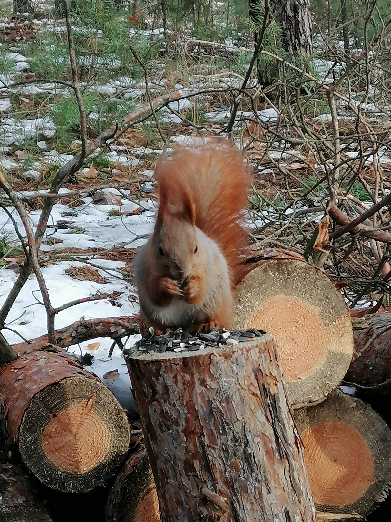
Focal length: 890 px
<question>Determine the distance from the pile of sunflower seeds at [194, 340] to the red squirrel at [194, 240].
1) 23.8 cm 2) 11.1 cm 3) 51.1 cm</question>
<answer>2</answer>
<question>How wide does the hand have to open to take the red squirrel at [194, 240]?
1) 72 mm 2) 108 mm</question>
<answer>2</answer>
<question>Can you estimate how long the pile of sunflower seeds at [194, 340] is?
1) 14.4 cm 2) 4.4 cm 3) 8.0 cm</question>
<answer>1</answer>
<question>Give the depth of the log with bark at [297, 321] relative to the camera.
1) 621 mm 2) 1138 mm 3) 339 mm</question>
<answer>2</answer>
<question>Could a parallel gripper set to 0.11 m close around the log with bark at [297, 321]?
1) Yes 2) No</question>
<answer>2</answer>
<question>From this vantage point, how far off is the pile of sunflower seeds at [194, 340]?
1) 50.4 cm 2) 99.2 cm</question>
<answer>2</answer>
